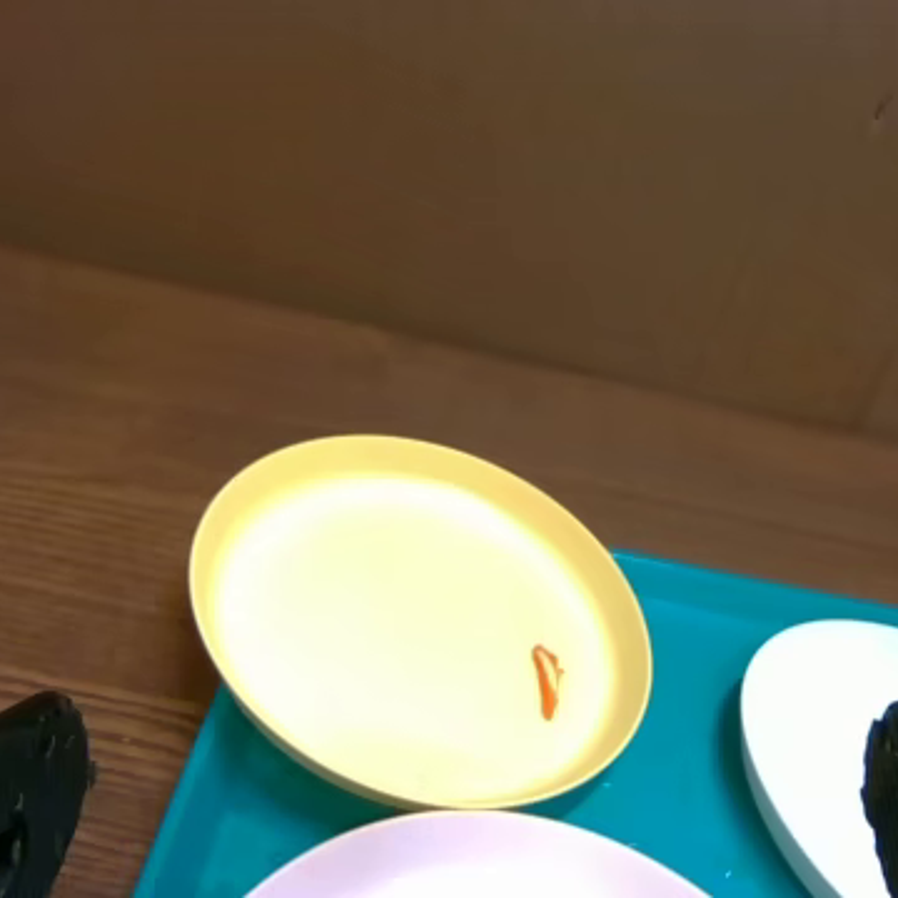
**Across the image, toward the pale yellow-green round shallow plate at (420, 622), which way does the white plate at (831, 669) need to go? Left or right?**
left

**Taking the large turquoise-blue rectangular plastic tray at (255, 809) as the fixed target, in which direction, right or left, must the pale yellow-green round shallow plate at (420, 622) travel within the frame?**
left

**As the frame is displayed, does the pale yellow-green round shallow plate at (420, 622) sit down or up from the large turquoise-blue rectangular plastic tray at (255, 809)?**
up

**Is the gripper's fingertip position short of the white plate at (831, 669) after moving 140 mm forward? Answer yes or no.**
yes

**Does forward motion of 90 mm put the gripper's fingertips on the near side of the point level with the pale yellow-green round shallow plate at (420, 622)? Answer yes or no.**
yes

